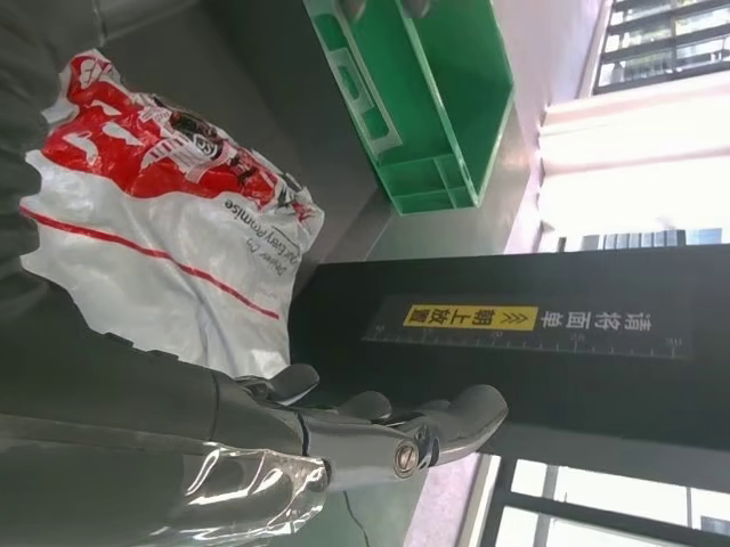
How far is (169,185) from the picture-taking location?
256mm

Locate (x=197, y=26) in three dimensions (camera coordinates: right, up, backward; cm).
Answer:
(-12.0, 17.8, -35.6)

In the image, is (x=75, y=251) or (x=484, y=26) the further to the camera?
(x=484, y=26)

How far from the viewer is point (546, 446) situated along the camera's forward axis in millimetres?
252

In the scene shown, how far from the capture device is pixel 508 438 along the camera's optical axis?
0.858 ft

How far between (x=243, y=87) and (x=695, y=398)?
36.7 cm

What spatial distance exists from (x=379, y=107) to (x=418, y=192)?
111 mm

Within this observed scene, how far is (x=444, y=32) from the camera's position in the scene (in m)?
0.706

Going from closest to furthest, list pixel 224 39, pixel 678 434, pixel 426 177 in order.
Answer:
pixel 678 434 < pixel 224 39 < pixel 426 177

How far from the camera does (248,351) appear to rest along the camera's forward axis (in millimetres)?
299

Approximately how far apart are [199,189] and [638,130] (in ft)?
12.114

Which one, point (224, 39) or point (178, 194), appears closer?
point (178, 194)

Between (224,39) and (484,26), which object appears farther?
(484,26)

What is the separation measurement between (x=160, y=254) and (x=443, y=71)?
2.012 feet

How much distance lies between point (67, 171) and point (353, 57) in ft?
1.176

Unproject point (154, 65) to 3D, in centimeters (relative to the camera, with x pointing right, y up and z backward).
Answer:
(-13.8, 13.7, -32.5)

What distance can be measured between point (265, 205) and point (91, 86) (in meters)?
0.110

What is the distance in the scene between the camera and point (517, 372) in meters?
0.280

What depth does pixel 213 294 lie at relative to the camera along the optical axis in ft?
0.913

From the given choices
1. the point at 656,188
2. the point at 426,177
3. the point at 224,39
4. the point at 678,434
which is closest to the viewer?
the point at 678,434

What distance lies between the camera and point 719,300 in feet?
0.857

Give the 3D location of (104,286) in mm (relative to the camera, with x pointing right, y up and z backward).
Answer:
(-126, -6, -238)

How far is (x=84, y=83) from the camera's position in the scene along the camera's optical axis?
8.53 inches
